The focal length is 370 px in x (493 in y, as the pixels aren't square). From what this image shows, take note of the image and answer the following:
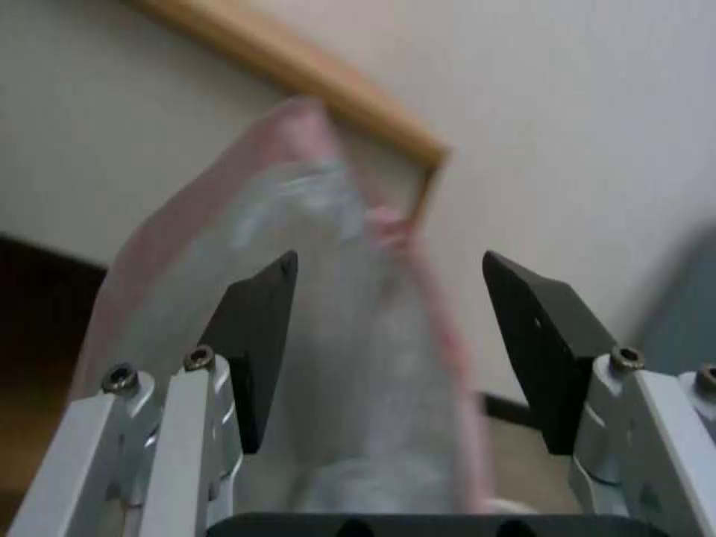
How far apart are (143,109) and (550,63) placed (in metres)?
0.63

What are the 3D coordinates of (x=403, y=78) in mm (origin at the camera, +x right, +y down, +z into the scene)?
(75, -229, 587)

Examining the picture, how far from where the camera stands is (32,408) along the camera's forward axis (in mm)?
401

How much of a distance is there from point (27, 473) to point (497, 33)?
29.23 inches

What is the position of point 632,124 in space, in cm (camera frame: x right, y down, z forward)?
(52.0, -20.3, 68.2)

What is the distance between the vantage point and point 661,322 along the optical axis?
0.87 metres

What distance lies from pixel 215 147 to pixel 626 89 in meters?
0.73

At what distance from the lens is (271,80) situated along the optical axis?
0.24 meters

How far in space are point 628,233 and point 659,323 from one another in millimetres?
241

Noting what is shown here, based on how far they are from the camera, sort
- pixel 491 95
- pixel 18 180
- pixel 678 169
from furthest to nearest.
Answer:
pixel 678 169 → pixel 491 95 → pixel 18 180

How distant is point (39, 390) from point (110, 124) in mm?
324

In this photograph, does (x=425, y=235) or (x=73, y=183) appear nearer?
(x=73, y=183)

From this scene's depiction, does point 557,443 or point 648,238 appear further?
point 648,238

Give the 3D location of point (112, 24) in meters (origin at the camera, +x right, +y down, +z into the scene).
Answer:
(-0.147, -0.109, 0.216)

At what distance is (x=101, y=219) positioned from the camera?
0.864ft

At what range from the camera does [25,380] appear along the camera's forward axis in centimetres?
41.6

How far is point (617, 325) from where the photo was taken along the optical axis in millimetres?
873

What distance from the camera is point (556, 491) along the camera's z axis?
82.5 centimetres

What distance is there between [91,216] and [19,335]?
0.31 metres

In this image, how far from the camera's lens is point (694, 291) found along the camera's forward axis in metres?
0.81

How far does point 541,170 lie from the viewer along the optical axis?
2.256 ft

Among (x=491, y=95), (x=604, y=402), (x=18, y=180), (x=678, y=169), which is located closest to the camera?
(x=604, y=402)

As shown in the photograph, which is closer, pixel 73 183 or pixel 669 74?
pixel 73 183
